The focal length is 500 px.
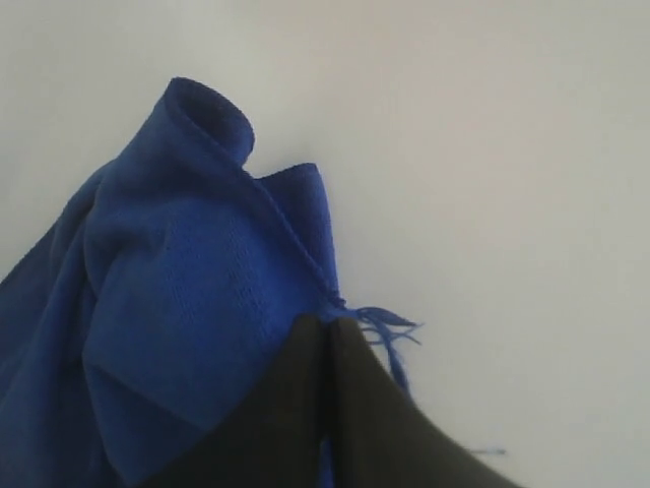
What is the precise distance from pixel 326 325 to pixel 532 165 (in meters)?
0.153

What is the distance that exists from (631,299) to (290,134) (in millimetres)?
170

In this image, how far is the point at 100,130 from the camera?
0.983 feet

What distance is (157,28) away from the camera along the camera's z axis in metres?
0.309

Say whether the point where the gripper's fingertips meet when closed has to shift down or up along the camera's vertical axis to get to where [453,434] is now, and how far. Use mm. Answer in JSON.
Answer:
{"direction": "down", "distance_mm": 52}

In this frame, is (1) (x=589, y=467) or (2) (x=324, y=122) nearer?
(1) (x=589, y=467)

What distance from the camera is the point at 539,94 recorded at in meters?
0.230

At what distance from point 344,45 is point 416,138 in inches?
2.72

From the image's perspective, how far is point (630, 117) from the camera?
0.216 metres

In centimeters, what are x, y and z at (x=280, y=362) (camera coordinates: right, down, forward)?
(-0.8, 2.6, 9.3)

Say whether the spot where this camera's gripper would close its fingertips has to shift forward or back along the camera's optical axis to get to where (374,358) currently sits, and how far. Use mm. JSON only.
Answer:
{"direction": "back", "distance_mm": 24}

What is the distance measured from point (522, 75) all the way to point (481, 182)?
5.5 cm

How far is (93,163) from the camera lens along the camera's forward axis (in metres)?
0.294

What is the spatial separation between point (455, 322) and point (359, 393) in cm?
14.0

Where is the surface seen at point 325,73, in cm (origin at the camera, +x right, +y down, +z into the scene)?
(0.1, -8.0, 26.7)

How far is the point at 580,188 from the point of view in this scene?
0.703ft

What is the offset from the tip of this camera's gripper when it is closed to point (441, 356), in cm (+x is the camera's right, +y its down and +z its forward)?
(5.0, 2.4, 9.1)

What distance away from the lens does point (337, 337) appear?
0.103m

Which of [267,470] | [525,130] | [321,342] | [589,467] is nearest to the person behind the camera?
[267,470]

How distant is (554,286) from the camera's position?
0.677 ft

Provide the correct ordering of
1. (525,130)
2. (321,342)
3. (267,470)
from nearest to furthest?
(267,470)
(321,342)
(525,130)

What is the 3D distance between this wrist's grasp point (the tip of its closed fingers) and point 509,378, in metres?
0.115

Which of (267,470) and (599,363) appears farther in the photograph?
(599,363)

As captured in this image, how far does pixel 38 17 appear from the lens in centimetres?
34.3

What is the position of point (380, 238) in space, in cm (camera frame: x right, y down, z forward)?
(2.6, 0.7, 23.2)

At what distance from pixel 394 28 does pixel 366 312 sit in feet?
0.483

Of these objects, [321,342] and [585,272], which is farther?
[585,272]
